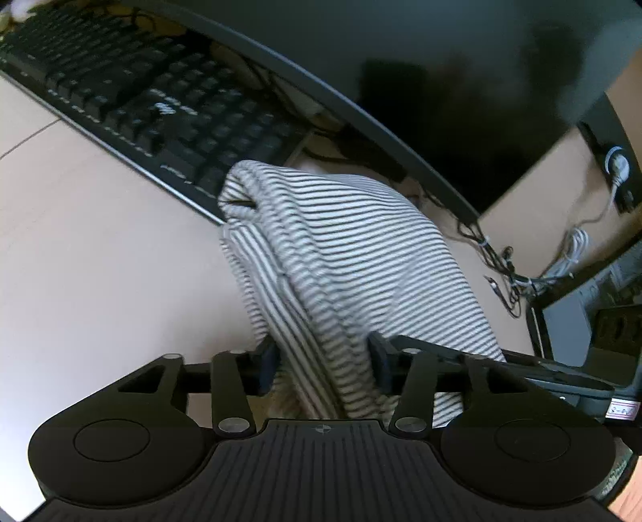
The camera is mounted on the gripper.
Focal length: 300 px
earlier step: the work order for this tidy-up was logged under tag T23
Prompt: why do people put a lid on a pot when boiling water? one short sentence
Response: a lid traps heat so the water boils faster.

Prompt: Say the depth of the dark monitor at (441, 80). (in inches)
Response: 7.2 inches

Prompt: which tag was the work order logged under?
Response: the work order was logged under tag T23.

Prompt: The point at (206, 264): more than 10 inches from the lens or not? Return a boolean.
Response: false

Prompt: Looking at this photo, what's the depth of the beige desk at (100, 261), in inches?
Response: 5.6 inches

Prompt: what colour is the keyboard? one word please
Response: black

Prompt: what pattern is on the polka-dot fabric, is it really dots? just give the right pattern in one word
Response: stripes

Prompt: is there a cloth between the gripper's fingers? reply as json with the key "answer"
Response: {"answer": "yes"}

